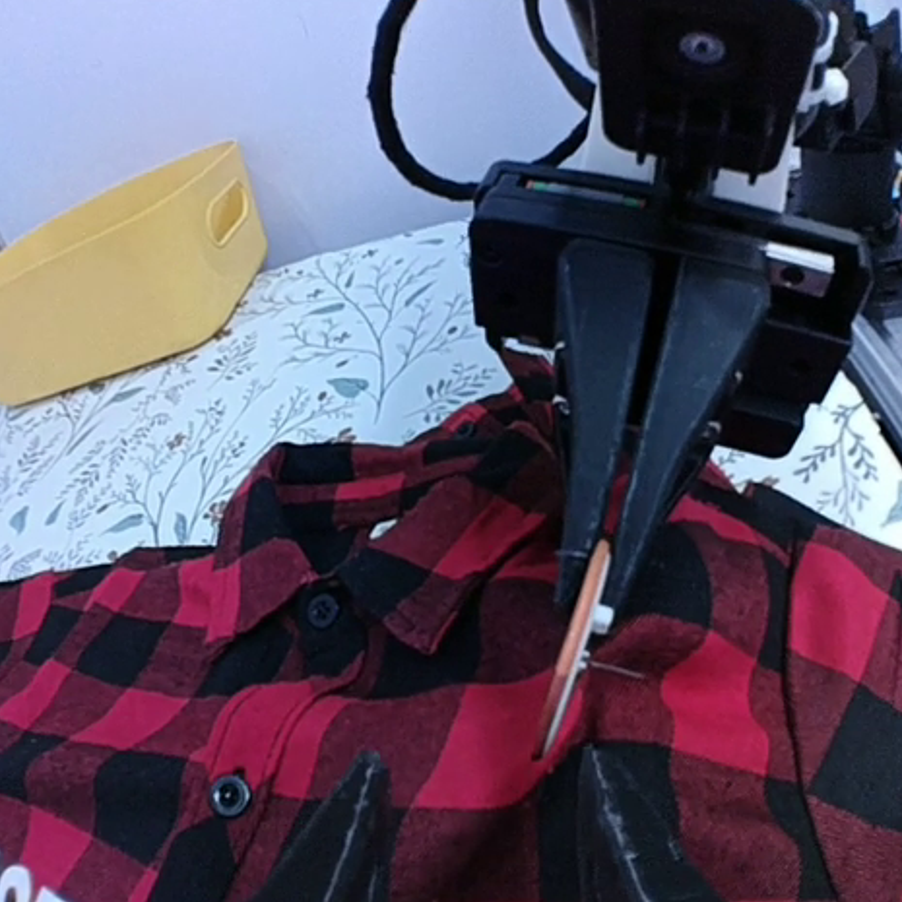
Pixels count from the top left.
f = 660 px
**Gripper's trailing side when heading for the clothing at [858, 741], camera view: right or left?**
left

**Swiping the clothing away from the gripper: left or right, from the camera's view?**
right

